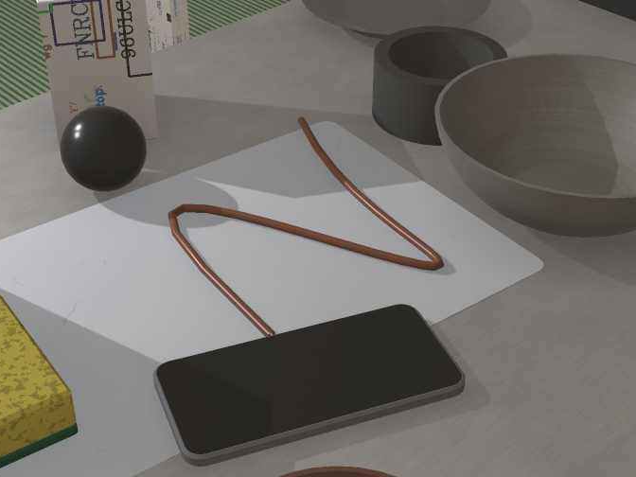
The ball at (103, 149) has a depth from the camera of 70.0 cm.
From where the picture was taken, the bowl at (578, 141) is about 77.0 cm away.
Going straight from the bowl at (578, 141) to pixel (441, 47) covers 13.5 cm.
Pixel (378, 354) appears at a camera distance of 59.5 cm.
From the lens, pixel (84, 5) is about 72.4 cm away.
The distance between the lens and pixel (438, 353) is 59.6 cm.
